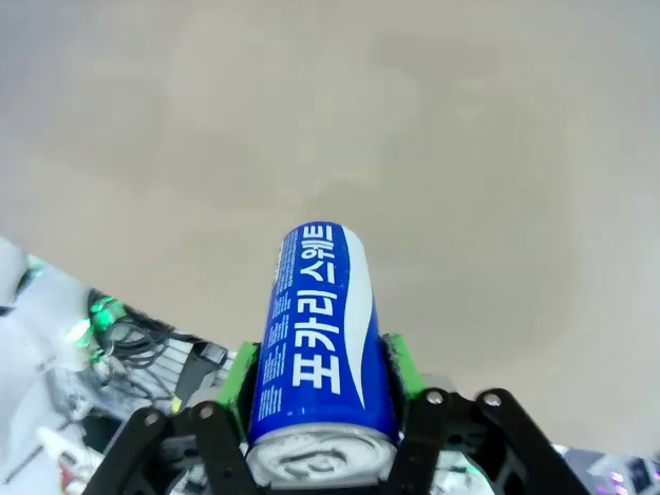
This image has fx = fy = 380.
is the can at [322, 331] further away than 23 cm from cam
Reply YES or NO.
NO
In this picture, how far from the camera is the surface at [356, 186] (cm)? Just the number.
27.5
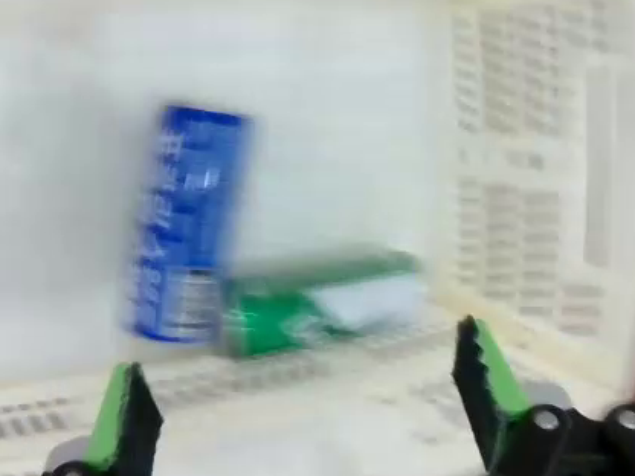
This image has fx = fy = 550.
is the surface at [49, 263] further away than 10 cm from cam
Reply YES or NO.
YES
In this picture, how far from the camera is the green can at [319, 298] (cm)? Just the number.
32.9
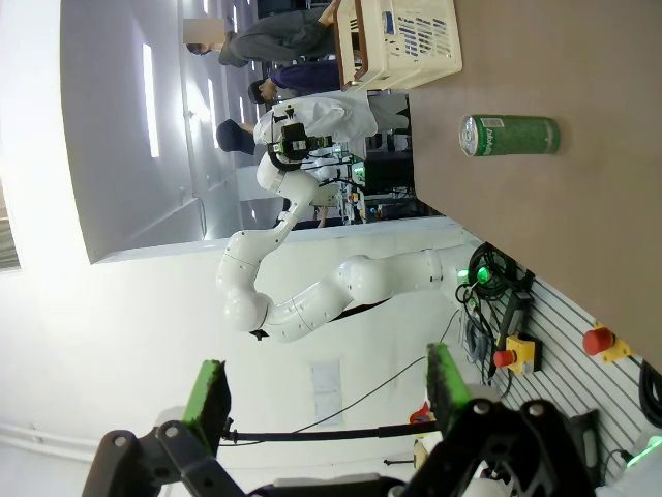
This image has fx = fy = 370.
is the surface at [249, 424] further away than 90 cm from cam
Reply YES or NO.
YES
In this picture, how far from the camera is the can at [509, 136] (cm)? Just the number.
40.9
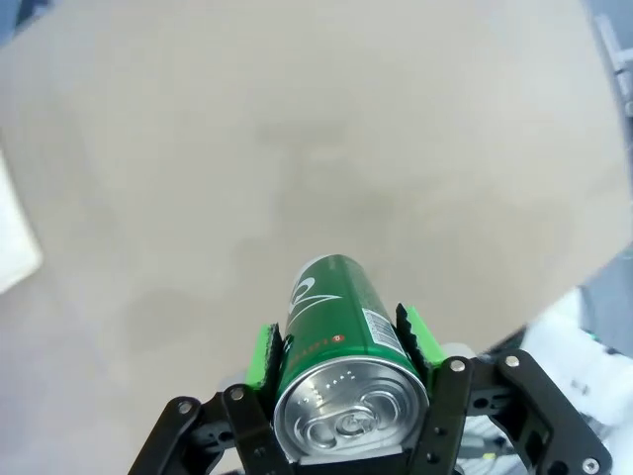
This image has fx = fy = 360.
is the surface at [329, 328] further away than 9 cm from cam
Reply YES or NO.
YES
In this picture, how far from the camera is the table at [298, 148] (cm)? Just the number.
33.7
